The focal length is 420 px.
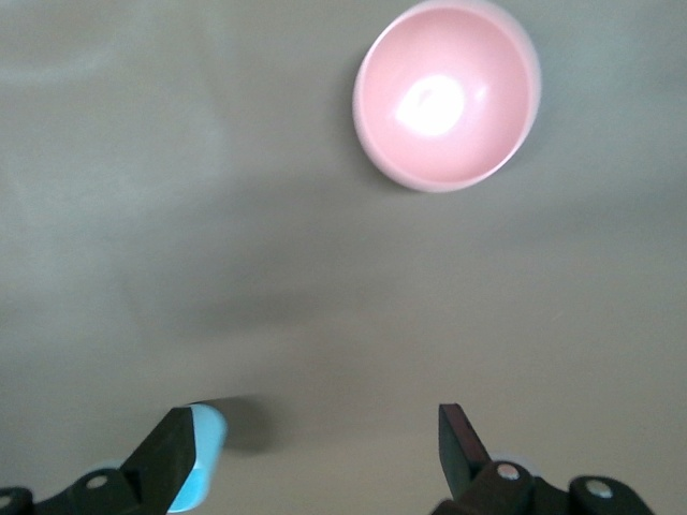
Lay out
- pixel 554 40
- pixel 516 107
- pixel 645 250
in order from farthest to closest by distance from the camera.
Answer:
1. pixel 645 250
2. pixel 554 40
3. pixel 516 107

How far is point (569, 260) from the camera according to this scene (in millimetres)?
388

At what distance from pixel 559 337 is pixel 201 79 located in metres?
0.419

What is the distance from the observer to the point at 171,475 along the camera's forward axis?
128 millimetres

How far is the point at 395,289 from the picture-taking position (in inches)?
16.06

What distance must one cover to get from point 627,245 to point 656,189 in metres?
0.054

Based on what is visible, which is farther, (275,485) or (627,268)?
(275,485)

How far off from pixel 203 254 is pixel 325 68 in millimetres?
212

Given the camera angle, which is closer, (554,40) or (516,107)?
(516,107)

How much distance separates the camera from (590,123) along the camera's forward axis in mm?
357

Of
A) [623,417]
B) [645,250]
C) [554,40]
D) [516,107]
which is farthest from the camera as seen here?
[623,417]

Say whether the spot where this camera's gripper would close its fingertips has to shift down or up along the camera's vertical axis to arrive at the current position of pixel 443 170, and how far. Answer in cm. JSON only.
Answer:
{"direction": "up", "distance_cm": 13.5}

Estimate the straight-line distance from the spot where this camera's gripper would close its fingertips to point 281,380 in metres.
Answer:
0.294

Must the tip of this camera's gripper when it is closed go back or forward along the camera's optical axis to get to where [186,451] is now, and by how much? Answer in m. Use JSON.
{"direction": "back", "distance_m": 0.023}

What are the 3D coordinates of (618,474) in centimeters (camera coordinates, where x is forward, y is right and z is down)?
(44.3, 29.4, 23.2)

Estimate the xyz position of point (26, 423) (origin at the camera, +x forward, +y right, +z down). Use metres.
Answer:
(0.480, -0.373, 0.192)

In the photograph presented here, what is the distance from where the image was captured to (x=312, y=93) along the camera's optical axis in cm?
36.7

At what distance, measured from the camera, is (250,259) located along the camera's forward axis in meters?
0.412

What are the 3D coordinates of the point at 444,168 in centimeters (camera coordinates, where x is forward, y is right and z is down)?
(35.0, 8.3, -7.6)

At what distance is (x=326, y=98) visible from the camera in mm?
367

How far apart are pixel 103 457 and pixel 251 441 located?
0.183 metres

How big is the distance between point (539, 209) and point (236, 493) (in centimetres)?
45.8

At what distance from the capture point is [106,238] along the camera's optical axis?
0.417 metres

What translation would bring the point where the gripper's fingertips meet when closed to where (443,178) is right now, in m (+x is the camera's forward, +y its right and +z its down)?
(0.179, 0.091, -0.126)

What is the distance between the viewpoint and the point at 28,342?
0.453 metres

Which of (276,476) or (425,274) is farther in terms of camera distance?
(276,476)

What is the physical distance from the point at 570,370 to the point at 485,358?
0.282 ft
